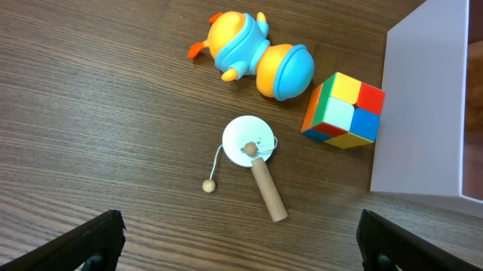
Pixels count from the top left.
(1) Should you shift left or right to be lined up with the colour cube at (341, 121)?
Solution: Confirmed: right.
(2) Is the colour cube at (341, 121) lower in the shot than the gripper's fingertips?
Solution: No.
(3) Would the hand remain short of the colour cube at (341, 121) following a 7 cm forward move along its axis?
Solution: Yes
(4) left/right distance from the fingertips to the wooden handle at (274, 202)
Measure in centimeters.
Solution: Probably 2.9 cm to the right.
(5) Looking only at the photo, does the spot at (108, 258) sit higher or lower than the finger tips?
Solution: The spot at (108, 258) is lower in the photo.
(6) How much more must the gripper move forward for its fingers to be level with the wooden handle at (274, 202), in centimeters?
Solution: Roughly 10.0 cm.
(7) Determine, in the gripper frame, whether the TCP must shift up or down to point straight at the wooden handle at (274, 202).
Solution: Move down.
